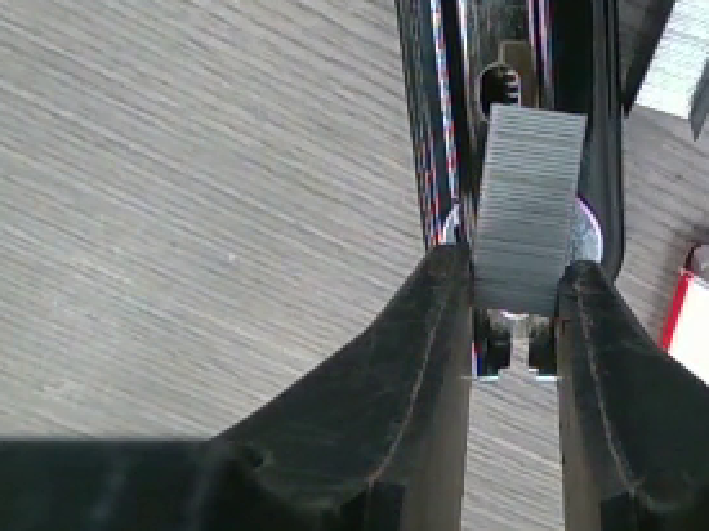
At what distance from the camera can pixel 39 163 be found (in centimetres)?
19.7

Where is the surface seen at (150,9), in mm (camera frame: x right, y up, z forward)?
(-34, 43, 173)

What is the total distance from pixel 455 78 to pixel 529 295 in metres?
0.031

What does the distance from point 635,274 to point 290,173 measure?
6.8 centimetres

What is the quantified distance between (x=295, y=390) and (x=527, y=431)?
134 millimetres

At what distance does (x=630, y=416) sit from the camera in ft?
0.277

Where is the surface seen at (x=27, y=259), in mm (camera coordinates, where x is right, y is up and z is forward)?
(-63, 2, 213)

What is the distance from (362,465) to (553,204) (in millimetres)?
65

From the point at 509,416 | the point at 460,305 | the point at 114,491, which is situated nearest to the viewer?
the point at 114,491

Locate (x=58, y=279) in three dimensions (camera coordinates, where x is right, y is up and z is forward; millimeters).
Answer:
(-58, -2, 215)

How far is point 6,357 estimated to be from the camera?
0.231 metres

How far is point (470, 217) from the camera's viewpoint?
0.142 metres

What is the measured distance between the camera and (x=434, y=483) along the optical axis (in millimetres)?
90

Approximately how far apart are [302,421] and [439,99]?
2.35 inches

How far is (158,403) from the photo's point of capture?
232mm

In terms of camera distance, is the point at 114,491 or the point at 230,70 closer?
the point at 114,491

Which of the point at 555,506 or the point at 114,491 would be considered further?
the point at 555,506

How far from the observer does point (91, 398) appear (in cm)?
23.5

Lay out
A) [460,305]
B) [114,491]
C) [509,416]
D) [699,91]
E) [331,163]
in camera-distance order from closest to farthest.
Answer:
[114,491]
[460,305]
[699,91]
[331,163]
[509,416]

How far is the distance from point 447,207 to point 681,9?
52mm

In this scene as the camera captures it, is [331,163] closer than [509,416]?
Yes

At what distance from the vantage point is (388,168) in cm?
18.4

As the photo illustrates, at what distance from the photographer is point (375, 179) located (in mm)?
186
